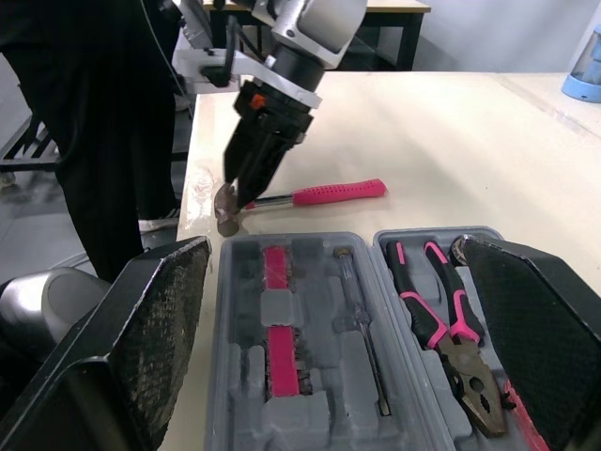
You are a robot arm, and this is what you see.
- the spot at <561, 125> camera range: 0.580 metres
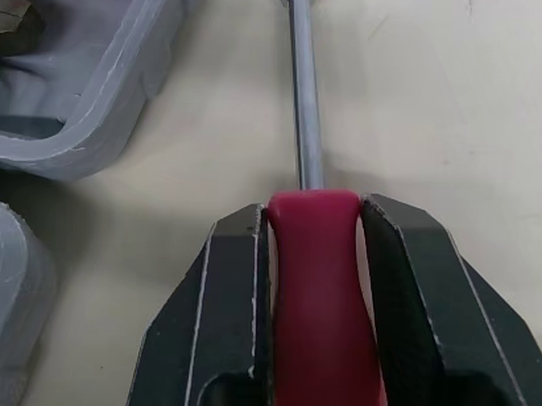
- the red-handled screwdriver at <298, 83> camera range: 0.117 metres
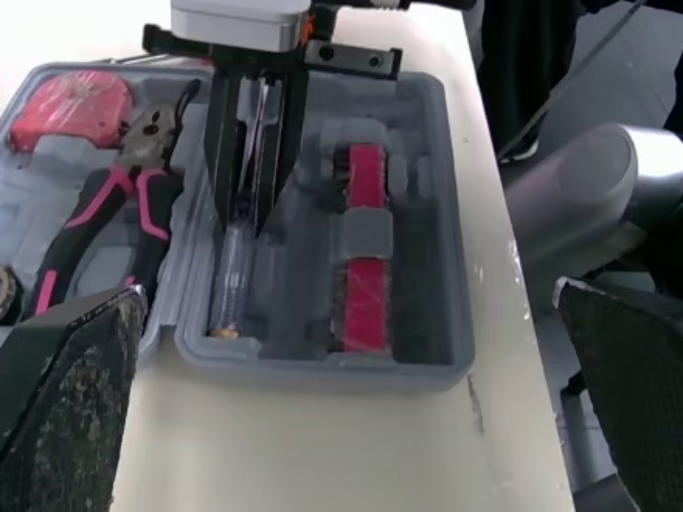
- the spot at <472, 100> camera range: 0.377 metres
